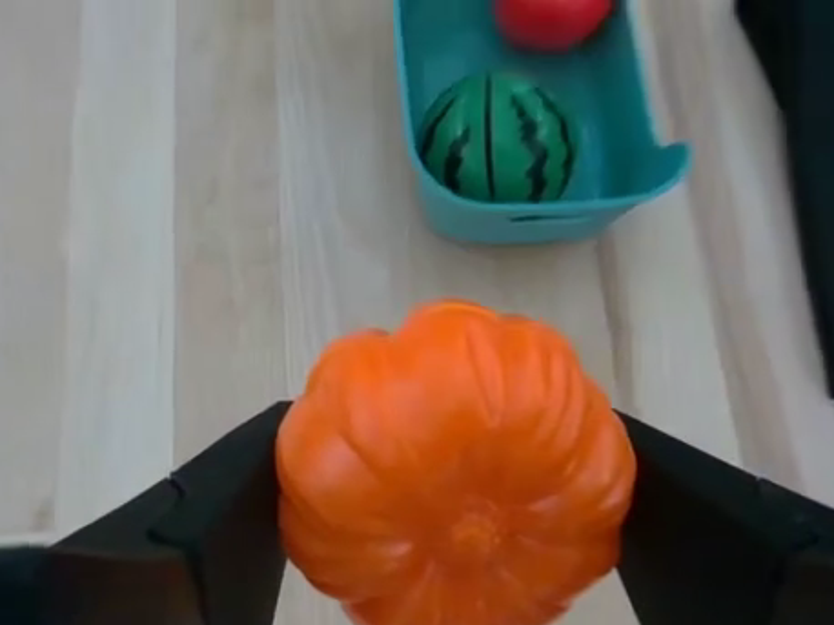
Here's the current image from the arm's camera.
- Which has the larger depth value, the teal tupperware at (452, 46) or the striped watermelon at (496, 143)?
(A) the teal tupperware
(B) the striped watermelon
- (A)
- Can you estimate how wide the striped watermelon at (496, 143) actually is?
(A) 0.035 m
(B) 0.057 m
(C) 0.094 m
- (B)
